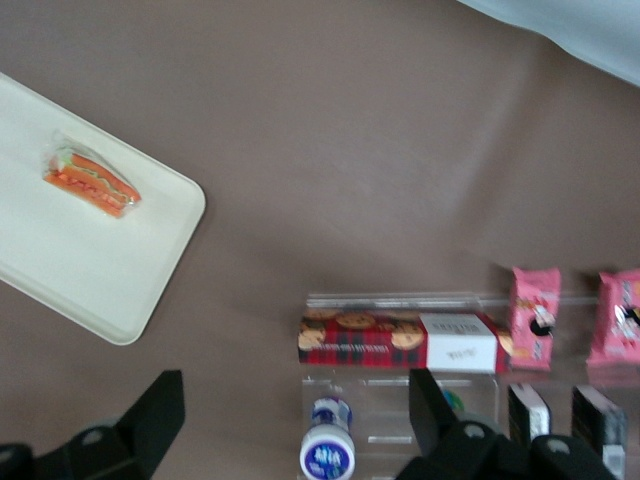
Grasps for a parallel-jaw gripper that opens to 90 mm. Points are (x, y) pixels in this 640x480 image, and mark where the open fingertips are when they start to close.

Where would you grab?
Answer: [[59, 194], [103, 164]]

